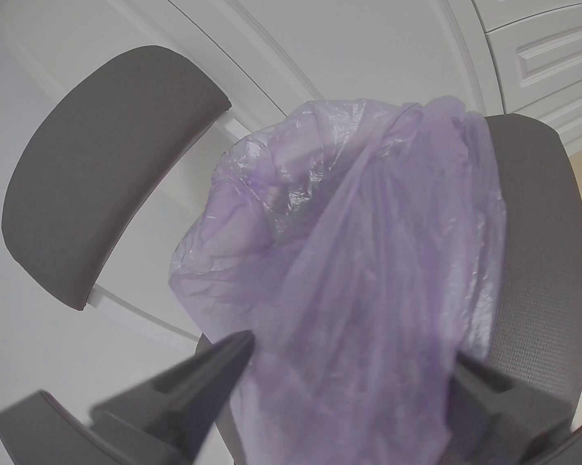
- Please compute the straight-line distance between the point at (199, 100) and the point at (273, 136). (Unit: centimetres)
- Approximately 20.0 centimetres.
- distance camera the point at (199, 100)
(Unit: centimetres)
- Approximately 28.5 centimetres.
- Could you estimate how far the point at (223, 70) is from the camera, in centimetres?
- Approximately 31.6 centimetres.
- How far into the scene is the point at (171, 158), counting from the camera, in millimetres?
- Approximately 281 millimetres.
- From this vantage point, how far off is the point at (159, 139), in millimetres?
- Approximately 263 millimetres.
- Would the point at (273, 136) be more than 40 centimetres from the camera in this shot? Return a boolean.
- False
